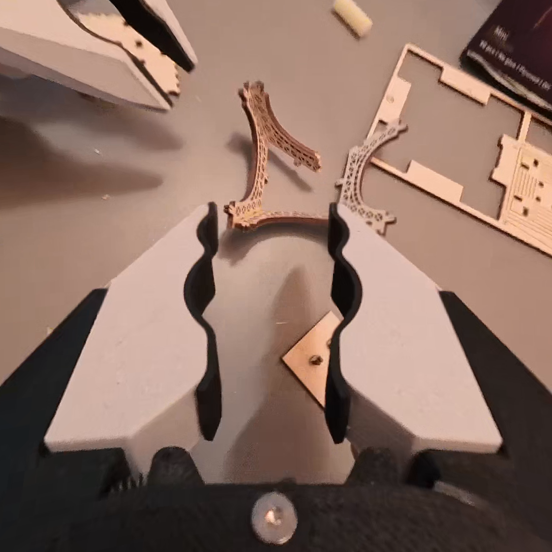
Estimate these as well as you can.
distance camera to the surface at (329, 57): 221 mm
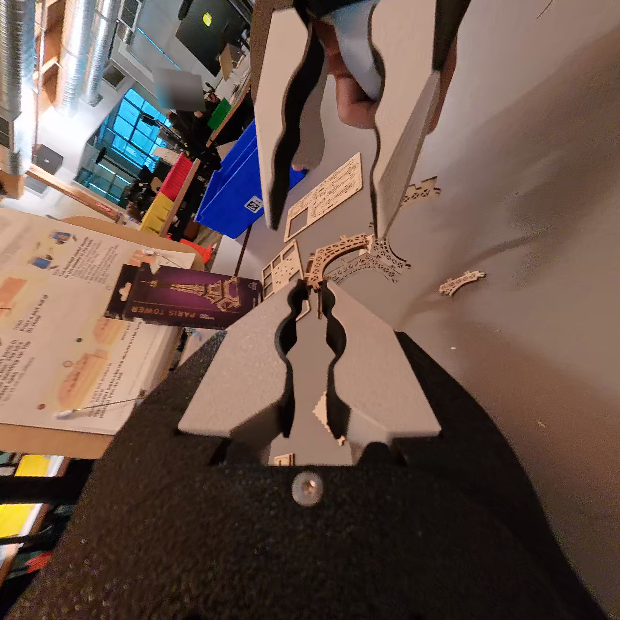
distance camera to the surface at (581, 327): 151 mm
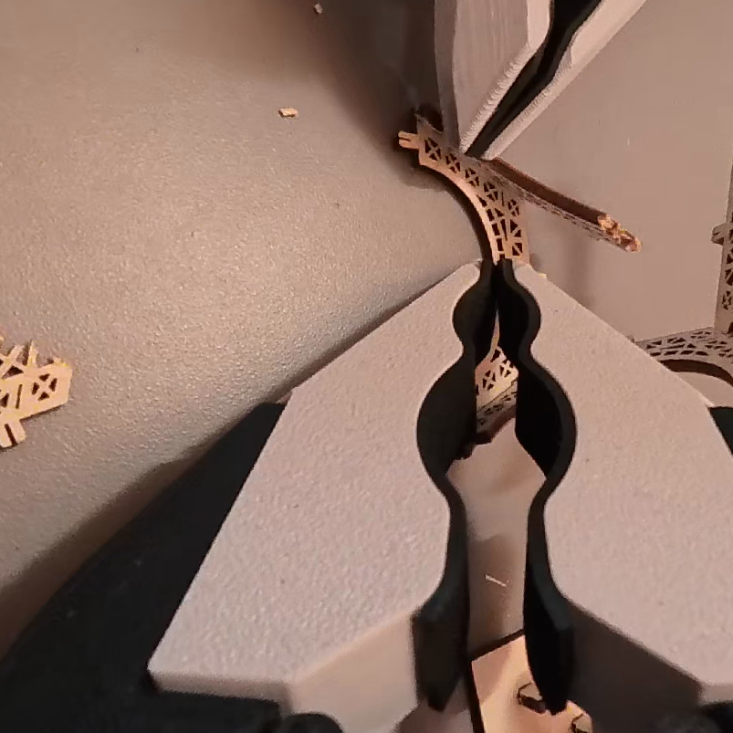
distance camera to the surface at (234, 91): 135 mm
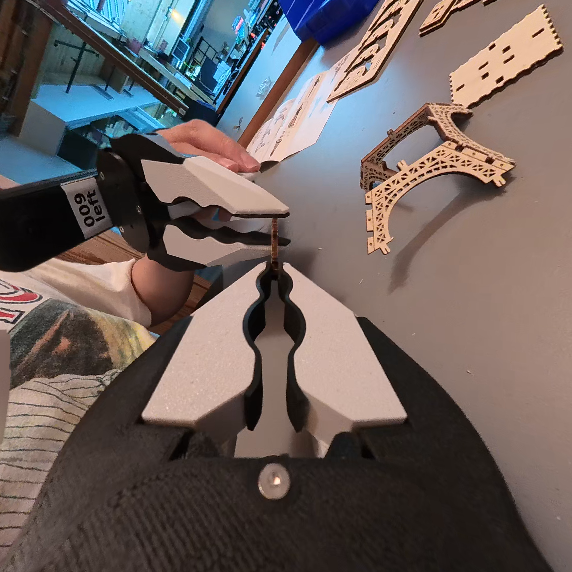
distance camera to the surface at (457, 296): 122 mm
